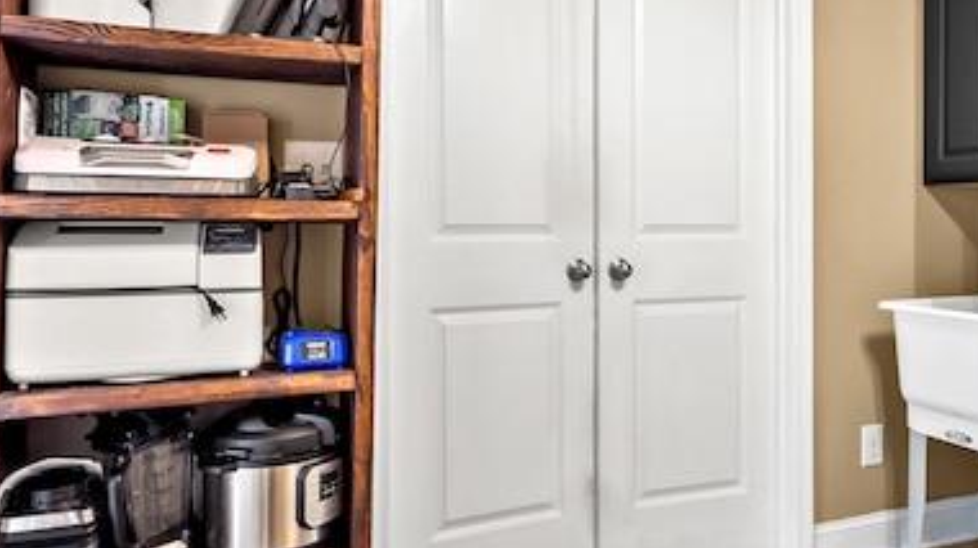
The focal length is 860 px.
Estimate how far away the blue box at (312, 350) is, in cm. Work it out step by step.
Edge pixels: (276, 351), (348, 351)
Actual size ≈ 14.2 cm
Size in the image = 348 - 276 = 72 px
Distance = focal length * actual size / size in the image = 860 * 14.2 / 72 = 169.6 cm
